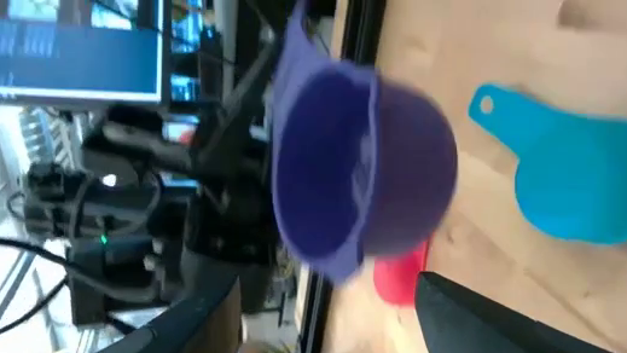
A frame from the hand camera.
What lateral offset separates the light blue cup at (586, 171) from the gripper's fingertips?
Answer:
Right 12.2cm.
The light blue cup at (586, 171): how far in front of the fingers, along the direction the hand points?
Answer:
8.0cm.
